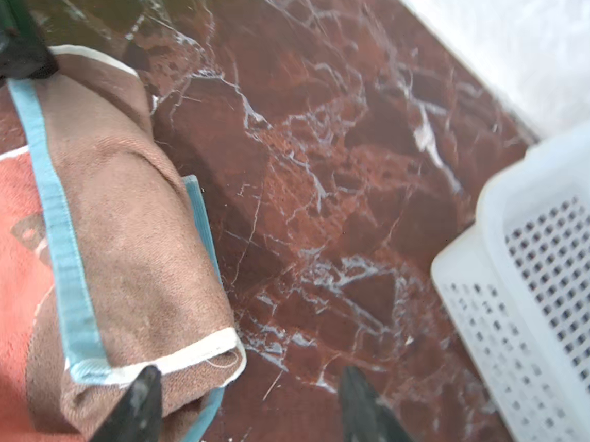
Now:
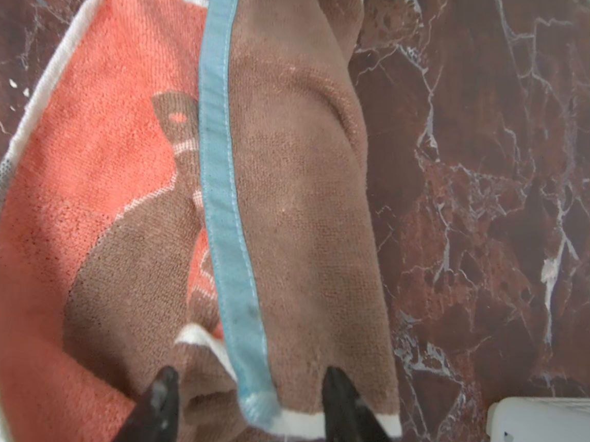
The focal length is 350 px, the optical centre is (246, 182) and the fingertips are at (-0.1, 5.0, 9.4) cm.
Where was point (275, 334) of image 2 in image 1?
[108, 325]
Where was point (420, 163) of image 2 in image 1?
[255, 137]
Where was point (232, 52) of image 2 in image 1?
[54, 163]
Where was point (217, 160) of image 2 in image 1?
[63, 241]
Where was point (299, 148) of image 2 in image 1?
[118, 196]
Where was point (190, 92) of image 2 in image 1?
[34, 210]
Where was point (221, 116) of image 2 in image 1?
[61, 210]
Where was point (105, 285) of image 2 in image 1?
[49, 373]
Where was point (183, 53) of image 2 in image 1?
[20, 188]
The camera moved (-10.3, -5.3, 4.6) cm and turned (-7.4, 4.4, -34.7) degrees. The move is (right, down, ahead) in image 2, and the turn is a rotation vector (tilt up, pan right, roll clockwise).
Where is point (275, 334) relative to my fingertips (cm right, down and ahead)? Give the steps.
Same point in image 1: (108, 325)
Lens distortion: small
Corrected for the turn = (108, 325) rotated by (7.4, -4.4, 34.7) degrees = (36, 170)
Parallax in x = 36 - 275 = -239 px
Pixels from centre = 36 - 246 = -210 px
Depth = (focal length · move right - pixels from centre · move ahead) / parallax = (350 · (-10.3) - (-210) · 4.6) / (-239) = (-3605 - (-966)) / (-239) = -2639 / (-239) = 11.0 cm
Right of the camera ≈ 0.9 cm
Down from the camera ≈ 4.5 cm
Offset = (right, down, depth) - fingertips = (0.9, 4.5, 11.0) - (-0.1, 5.0, 9.4) = (1.0, -0.5, 1.6) cm
Is that point where the fingertips would close? no
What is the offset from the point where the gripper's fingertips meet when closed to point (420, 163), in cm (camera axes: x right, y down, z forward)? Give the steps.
Same point in image 1: (255, 137)
Lens distortion: small
Corrected for the turn = (255, 137) rotated by (7.4, -4.4, 34.7) degrees = (268, 98)
Parallax in x = 268 - 420 = -152 px
Pixels from centre = 268 - 246 = 22 px
Depth = (focal length · move right - pixels from centre · move ahead) / parallax = (350 · (-10.3) - 22 · 4.6) / (-152) = (-3605 - 101.2) / (-152) = -3706.2 / (-152) = 24.4 cm
Right of the camera = (x - centre x) · depth / focal length = (420 - 246) · 24.4 / 350 = 12.1 cm
Down from the camera = (y - centre y) · depth / focal length = (163 - 182) · 24.4 / 350 = -1.3 cm
Offset = (right, down, depth) - fingertips = (12.1, -1.3, 24.4) - (-0.1, 5.0, 9.4) = (12.2, -6.3, 15.0) cm
Is that point where the fingertips would close? no
